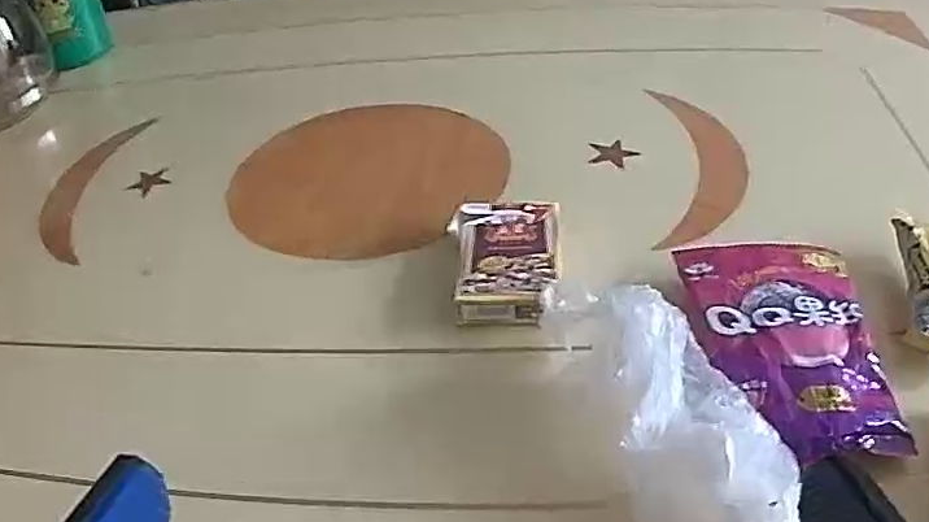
(1) Planning a pinch grasp on the small printed box seen at <507, 243>: how wide is it?
(a) 1.7 cm
(b) 5.7 cm
(c) 3.1 cm
(d) 10.7 cm
Solution: (b)
(2) Tell me the distance from the viewpoint to the small printed box seen at <507, 243>.
(a) 190.1 cm
(b) 47.5 cm
(c) 380.4 cm
(d) 95.0 cm
Solution: (b)
